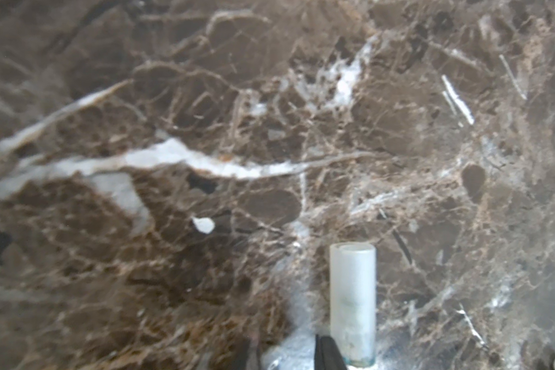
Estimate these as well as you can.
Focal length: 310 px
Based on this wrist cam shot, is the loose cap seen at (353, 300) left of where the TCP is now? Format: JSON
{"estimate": false}

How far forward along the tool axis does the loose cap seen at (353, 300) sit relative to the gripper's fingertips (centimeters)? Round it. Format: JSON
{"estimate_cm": 1}

